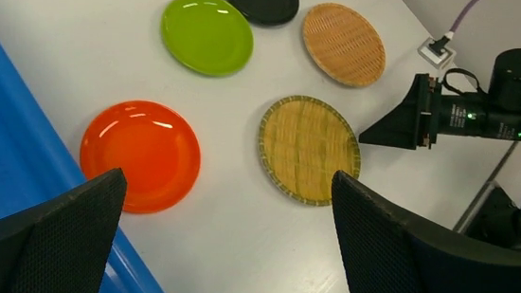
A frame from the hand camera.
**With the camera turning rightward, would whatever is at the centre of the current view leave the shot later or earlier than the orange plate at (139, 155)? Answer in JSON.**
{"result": "later"}

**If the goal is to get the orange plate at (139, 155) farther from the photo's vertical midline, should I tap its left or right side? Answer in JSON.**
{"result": "right"}

